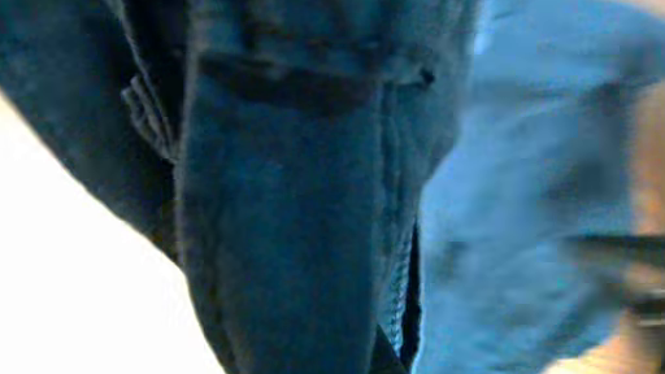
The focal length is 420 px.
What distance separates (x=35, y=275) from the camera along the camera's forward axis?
0.202 meters

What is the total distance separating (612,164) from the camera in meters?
0.385

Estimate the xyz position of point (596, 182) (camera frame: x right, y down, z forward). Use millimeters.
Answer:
(237, -4, 377)

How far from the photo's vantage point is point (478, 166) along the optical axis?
31.6 cm

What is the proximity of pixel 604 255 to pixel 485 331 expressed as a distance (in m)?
0.120

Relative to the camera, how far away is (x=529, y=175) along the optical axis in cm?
34.2

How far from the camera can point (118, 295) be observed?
220 mm

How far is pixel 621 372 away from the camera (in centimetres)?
43.6

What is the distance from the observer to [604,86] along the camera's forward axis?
370 millimetres

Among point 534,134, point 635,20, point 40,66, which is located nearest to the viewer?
point 40,66

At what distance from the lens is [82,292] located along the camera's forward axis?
0.697 feet

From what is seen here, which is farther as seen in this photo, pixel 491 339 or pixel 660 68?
pixel 660 68

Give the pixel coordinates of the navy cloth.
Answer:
(290,211)

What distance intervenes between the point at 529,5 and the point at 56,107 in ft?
1.042

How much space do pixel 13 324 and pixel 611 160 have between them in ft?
1.499

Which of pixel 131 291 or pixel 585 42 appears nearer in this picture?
pixel 131 291

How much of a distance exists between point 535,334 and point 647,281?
0.482 ft

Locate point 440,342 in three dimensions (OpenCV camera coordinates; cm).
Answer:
(8.1, 11.7, 31.8)
